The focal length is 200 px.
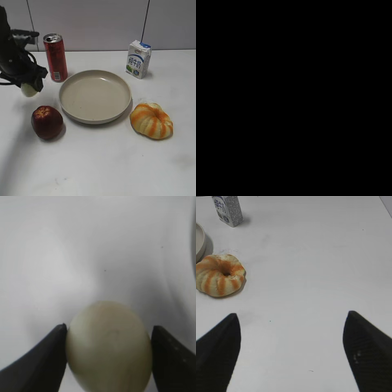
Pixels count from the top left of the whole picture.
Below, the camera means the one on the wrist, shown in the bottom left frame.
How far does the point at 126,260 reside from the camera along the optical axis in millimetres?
165

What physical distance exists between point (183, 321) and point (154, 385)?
2.50 inches

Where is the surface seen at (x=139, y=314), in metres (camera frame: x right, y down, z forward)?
(0.036, 0.018, 0.175)

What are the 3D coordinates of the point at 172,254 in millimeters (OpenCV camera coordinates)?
(63, -33, 167)

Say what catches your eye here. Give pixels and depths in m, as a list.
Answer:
- egg (108,345): 0.095 m

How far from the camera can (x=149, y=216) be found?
0.525 ft

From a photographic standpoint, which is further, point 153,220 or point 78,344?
point 153,220

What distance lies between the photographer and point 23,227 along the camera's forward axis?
15.6 centimetres

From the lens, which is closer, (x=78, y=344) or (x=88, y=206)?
(x=78, y=344)

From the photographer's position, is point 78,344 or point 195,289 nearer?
point 78,344

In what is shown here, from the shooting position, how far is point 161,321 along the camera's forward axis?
17.7 cm

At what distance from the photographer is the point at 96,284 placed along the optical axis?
6.60 inches

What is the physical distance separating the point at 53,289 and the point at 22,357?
0.280 ft

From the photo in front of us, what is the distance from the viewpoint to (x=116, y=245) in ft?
0.534

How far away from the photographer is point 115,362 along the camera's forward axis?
0.306ft

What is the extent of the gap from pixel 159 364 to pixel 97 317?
0.130 feet

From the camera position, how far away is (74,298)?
0.169 meters
